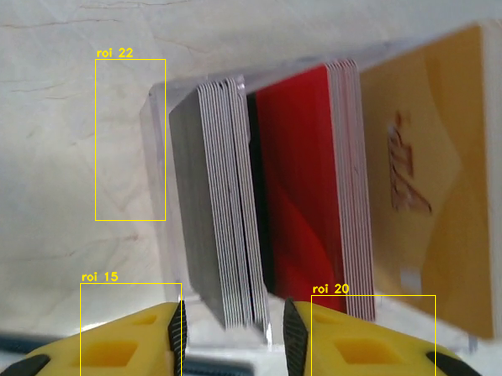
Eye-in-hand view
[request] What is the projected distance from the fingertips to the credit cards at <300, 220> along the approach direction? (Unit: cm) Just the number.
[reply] 3.4
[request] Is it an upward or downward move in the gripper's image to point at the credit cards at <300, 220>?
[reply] up
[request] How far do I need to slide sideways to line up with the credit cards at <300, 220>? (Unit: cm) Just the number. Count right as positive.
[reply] 2.4
